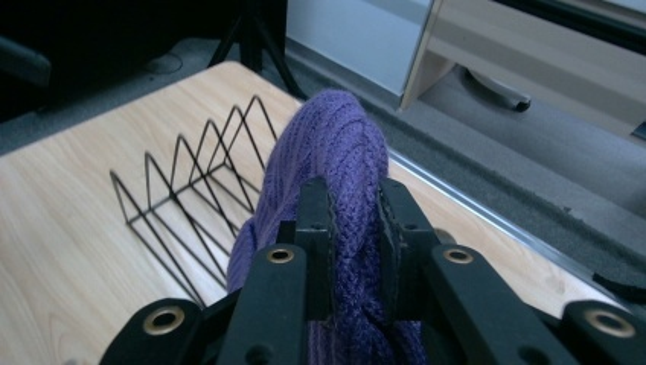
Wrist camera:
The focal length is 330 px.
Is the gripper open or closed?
Closed on a knitted item.

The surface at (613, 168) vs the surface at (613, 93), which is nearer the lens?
The surface at (613, 93)

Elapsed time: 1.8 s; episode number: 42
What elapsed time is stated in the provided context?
The stated elapsed time is 1.8 s.

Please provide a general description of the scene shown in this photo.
A black gripper holds a purple knitted item above a light wood-toned table. A black wire rack with zigzag sections rests on the table. Grey carpet and parts of other furniture are visible in the background.

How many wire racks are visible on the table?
One.

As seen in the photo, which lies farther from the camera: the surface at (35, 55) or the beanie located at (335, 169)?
The surface at (35, 55)

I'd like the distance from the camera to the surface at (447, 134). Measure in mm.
Approx. 1493 mm

